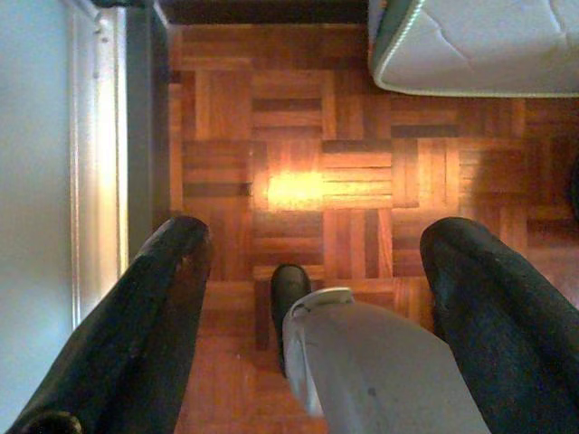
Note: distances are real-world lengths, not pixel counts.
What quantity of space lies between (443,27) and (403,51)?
6.4 cm

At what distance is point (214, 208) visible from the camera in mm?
635

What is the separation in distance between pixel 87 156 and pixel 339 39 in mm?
448

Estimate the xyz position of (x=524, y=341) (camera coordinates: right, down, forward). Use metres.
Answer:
(0.040, 0.022, 0.064)

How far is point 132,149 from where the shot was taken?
1.728 ft

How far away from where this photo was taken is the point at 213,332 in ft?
2.063

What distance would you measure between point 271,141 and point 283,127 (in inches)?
1.23

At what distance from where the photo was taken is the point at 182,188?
633 mm

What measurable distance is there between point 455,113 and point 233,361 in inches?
22.78

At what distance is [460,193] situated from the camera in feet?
2.134

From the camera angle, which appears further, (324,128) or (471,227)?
(324,128)

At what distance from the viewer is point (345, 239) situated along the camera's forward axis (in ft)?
2.112

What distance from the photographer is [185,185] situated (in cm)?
63.3

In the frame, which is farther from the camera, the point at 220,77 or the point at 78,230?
the point at 220,77

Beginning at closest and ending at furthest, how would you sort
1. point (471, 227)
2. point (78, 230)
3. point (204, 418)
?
1. point (471, 227)
2. point (78, 230)
3. point (204, 418)

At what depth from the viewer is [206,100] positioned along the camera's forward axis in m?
0.634

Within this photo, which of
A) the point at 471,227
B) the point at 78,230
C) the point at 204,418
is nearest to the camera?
the point at 471,227

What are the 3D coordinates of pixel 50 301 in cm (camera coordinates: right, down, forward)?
(-28.7, 10.1, 43.4)

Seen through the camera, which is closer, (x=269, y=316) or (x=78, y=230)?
(x=78, y=230)

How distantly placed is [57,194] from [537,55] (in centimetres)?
62.7

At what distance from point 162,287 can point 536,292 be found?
0.069 m

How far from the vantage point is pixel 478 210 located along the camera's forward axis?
2.137 feet

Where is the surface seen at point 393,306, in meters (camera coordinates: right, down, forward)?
(0.178, 0.160, 0.645)
